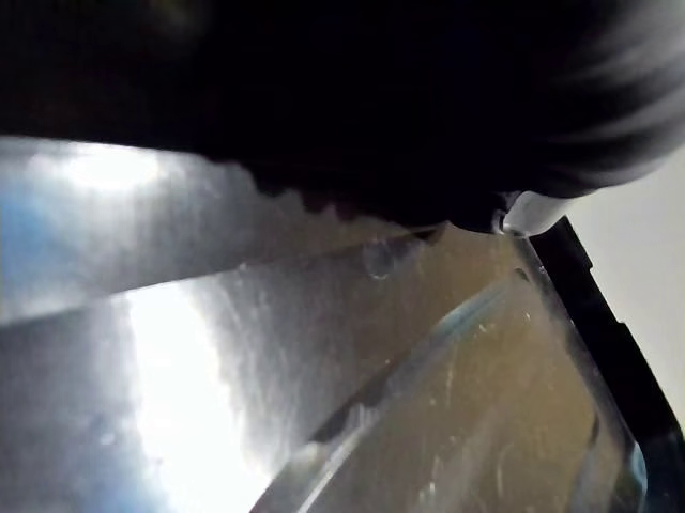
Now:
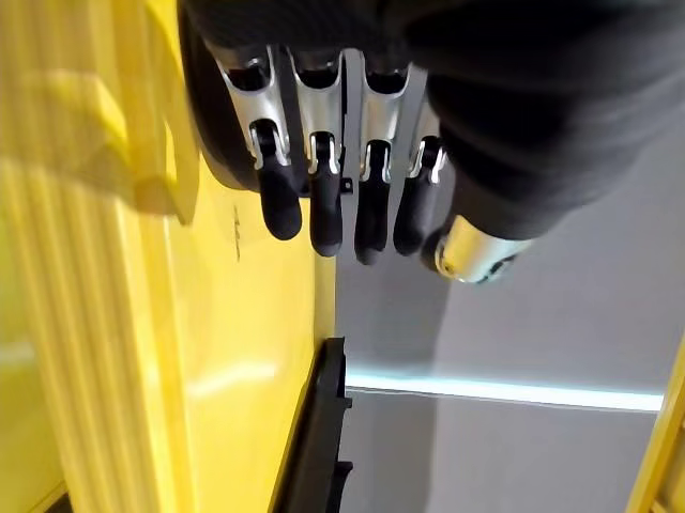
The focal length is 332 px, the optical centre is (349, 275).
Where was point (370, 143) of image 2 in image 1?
moved
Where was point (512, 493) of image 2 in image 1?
out of view
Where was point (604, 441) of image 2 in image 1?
out of view
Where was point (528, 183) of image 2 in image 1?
on the gripper
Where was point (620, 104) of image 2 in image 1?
moved
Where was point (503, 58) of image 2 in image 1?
on the gripper
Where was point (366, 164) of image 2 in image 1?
moved
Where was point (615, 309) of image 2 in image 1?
out of view
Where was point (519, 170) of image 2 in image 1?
on the gripper
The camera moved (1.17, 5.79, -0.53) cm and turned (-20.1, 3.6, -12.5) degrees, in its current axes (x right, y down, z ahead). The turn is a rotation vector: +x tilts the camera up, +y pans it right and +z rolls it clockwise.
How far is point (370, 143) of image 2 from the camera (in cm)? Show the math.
In image 1: it moved, so can't triangulate
Depth ≈ 12.6 cm
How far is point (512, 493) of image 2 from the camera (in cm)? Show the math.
In image 1: out of view, so can't triangulate
Depth ≈ 86.6 cm
